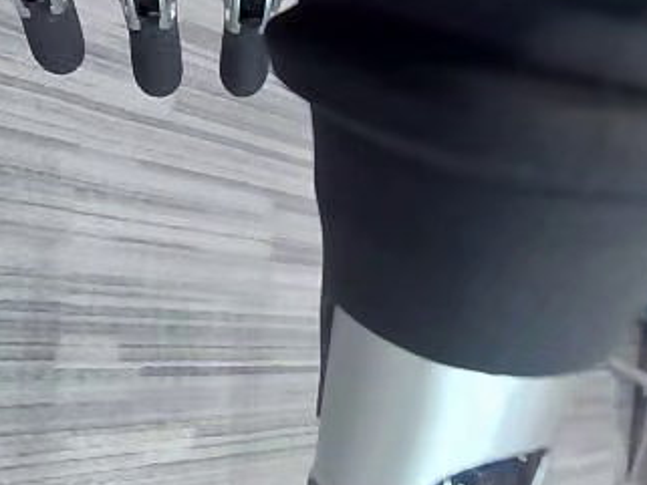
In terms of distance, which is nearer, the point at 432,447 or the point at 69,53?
the point at 432,447

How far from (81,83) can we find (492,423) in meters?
0.636

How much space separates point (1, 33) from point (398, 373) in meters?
0.615

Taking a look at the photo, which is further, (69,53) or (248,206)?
(248,206)

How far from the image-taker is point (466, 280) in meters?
0.069

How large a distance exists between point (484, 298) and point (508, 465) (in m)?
0.028

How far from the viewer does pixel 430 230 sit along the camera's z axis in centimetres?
6.7

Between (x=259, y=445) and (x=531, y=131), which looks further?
(x=259, y=445)

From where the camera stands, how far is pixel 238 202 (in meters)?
0.781

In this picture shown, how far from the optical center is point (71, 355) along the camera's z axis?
2.047ft

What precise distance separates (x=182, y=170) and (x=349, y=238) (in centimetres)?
67.0

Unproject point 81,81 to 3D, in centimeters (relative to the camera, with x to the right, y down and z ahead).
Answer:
(-26.2, -17.2, 61.6)

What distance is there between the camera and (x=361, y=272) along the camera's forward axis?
76 mm

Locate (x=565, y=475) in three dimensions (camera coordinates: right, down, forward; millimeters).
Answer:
(542, 525, 1518)

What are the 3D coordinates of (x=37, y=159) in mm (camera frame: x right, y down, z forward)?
(-292, -83, 586)

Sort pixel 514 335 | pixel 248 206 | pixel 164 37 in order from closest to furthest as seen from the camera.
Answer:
1. pixel 514 335
2. pixel 164 37
3. pixel 248 206

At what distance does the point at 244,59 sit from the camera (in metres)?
0.151

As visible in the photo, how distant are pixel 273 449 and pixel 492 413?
2.637 feet

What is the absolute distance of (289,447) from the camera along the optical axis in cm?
85.9

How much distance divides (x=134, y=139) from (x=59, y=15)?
54.4cm

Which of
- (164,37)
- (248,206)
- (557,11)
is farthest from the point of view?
(248,206)

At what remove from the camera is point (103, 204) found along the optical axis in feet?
2.105

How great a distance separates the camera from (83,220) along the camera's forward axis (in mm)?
626
